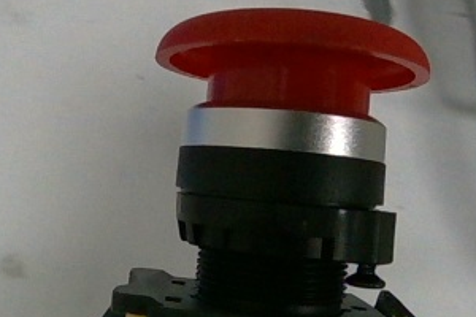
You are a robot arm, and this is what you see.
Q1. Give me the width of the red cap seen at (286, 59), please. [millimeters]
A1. 12mm

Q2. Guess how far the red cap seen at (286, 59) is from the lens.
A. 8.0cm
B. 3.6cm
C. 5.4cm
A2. A

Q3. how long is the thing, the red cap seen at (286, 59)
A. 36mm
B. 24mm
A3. A

